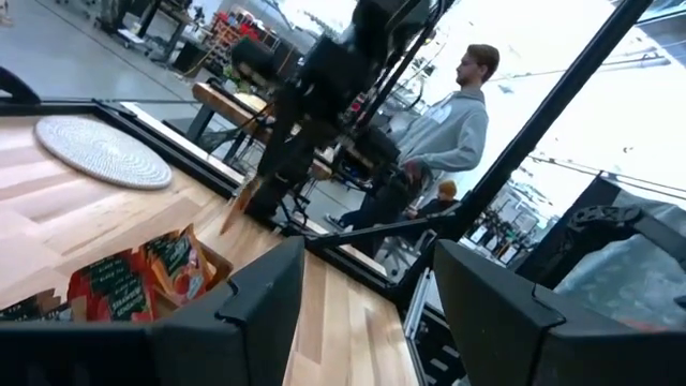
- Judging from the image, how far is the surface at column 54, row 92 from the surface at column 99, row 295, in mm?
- 3083 mm
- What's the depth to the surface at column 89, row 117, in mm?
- 630 mm
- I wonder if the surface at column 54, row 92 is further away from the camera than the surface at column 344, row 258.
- yes
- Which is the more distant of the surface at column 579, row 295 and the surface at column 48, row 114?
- the surface at column 579, row 295
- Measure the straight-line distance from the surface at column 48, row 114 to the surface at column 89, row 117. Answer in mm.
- 77 mm
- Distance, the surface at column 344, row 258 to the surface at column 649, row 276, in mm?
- 2362 mm
